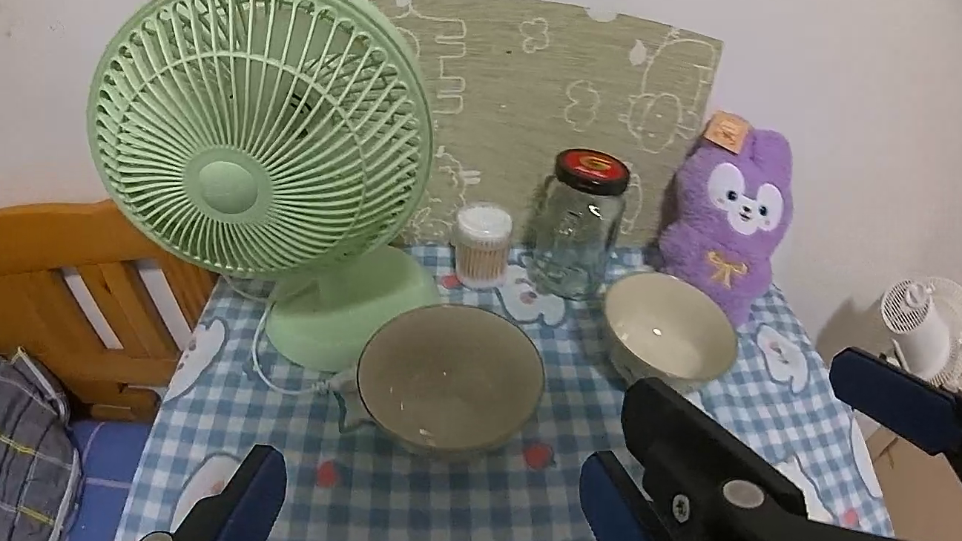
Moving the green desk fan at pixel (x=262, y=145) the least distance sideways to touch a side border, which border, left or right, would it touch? left
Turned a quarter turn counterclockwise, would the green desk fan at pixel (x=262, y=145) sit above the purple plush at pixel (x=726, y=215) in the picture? no
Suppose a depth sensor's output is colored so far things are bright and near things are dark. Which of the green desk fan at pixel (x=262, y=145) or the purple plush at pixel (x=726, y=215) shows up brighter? the purple plush
